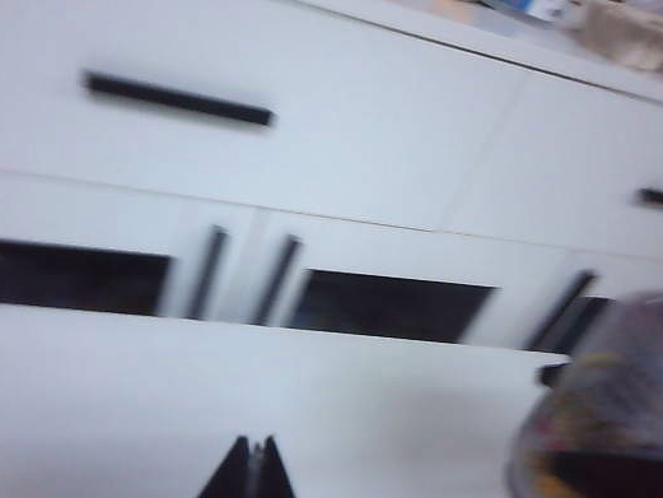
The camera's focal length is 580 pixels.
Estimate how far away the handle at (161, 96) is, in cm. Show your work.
Actual size ≈ 14.5 cm
Endpoints: (85, 80), (271, 120)
Apparent size = √((271 - 85)² + (120 - 80)²) = 190 px
Distance from the camera = focal length × actual size / apparent size = 580 × 14.5 / 190 = 44.3 cm
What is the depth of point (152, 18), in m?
0.429
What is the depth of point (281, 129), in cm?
51.0
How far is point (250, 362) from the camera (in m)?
0.547
